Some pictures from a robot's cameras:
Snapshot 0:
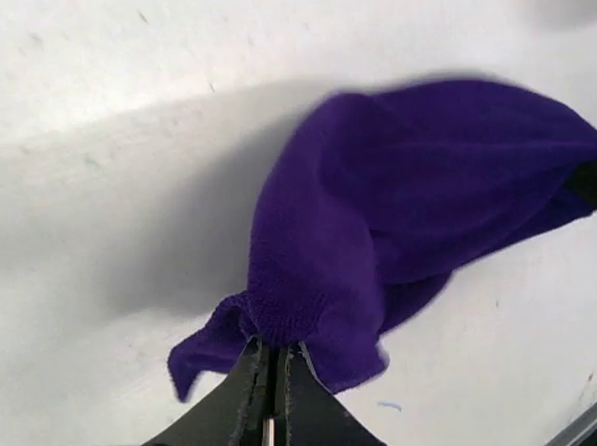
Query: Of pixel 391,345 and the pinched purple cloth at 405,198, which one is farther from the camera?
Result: pixel 391,345
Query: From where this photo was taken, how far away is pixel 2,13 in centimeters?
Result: 26.4 cm
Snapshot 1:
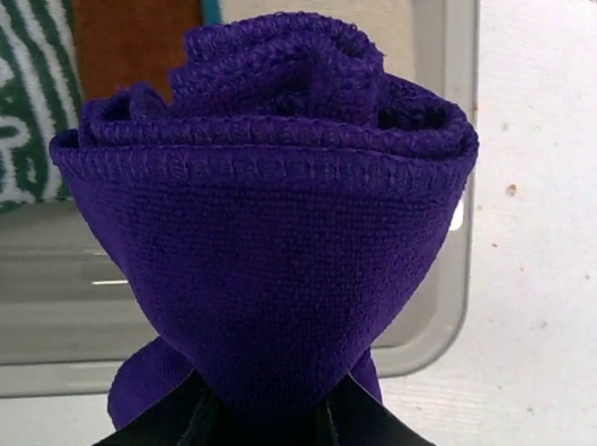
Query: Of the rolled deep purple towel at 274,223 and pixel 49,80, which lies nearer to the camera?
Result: the rolled deep purple towel at 274,223
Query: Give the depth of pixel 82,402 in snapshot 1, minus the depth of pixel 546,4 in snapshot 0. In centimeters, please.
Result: -10.5 cm
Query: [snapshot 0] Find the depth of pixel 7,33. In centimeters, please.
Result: 26.5 cm
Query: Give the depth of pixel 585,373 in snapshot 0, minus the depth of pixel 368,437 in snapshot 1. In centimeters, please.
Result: 42.4 cm
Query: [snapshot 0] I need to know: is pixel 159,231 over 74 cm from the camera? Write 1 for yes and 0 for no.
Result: 0
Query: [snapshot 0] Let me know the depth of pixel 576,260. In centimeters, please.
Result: 48.2 cm
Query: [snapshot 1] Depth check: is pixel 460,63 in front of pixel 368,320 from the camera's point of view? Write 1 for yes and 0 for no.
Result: 0
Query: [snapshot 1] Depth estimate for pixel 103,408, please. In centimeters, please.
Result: 34.3 cm
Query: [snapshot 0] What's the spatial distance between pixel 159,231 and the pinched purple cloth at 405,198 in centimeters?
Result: 14.3 cm
